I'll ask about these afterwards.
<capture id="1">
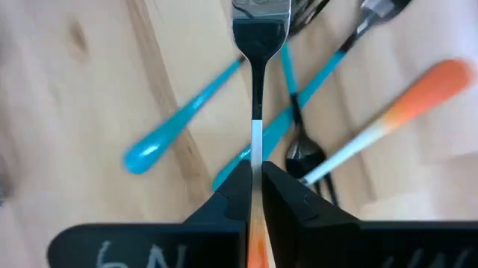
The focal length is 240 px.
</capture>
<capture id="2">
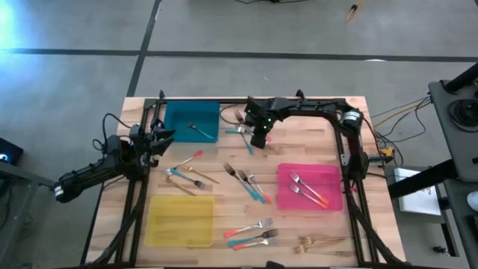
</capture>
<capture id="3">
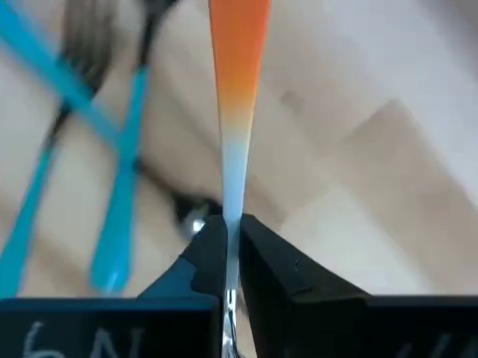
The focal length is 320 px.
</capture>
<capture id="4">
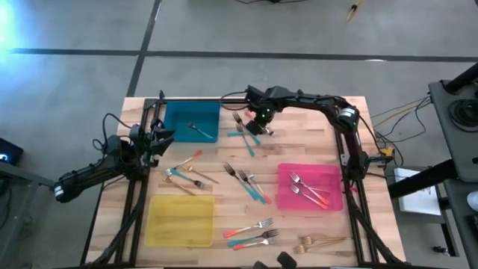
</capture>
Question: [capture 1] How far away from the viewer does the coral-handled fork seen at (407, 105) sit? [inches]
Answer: Roughly 5.6 inches

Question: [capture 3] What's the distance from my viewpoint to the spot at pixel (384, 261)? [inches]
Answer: Roughly 6.8 inches

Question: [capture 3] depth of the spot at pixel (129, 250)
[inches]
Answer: Roughly 6.5 inches

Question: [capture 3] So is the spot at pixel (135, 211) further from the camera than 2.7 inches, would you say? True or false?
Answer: True

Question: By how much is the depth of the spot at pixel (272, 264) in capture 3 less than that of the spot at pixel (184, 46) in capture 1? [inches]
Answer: 3.0 inches

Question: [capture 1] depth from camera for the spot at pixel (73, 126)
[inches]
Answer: Roughly 6.2 inches

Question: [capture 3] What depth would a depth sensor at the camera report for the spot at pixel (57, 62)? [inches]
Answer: Roughly 5.8 inches

